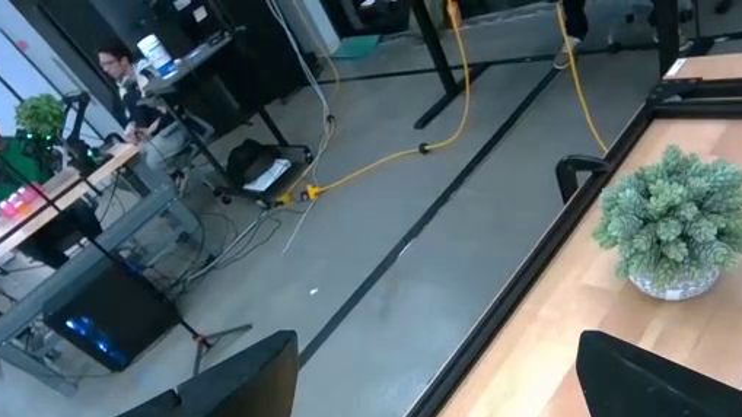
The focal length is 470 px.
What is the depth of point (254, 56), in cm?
386.5
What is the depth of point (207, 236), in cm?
323.9
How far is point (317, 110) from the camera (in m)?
4.087
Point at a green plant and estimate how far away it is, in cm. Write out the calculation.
Position in the image: (678, 225)
Edge pixels: (646, 167), (713, 269)
Span in the image = √((713 - 646)² + (269 - 167)²) = 122 px
True span ≈ 11.8 cm
Depth = focal length × true span / span in the image = 470 × 11.8 / 122 = 45.5 cm
